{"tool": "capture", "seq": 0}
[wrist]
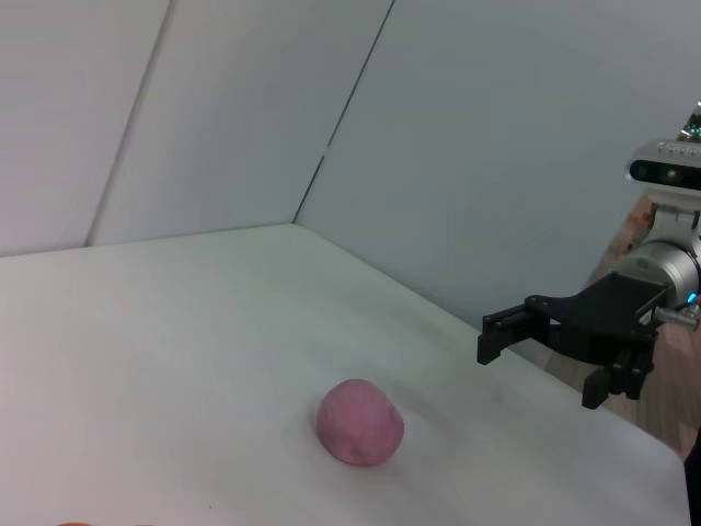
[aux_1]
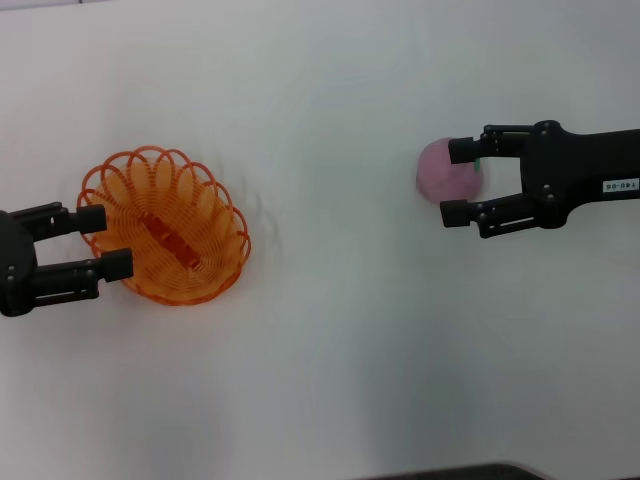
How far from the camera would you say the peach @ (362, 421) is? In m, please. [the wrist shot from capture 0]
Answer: about 0.455m
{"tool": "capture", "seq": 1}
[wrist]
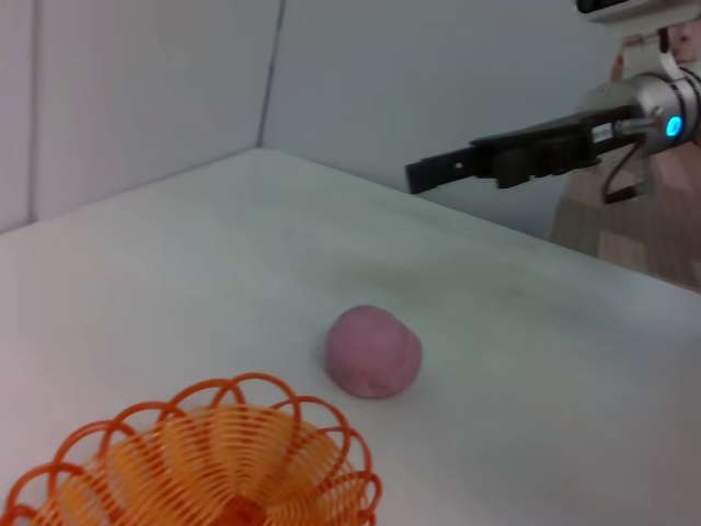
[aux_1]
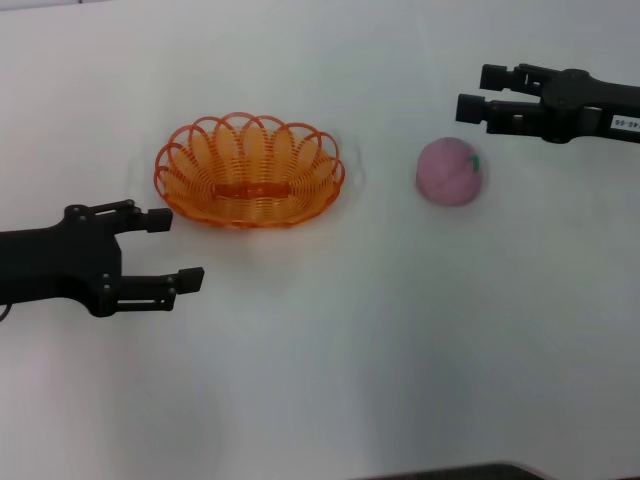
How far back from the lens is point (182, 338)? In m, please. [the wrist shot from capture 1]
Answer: about 0.433m
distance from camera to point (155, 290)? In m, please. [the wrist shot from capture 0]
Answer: about 0.576m
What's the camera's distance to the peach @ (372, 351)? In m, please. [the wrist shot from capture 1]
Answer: about 0.403m
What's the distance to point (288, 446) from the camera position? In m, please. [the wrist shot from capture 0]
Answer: about 0.456m
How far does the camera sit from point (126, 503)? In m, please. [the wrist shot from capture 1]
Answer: about 0.295m
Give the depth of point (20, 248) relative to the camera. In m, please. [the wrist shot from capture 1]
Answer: about 0.491m
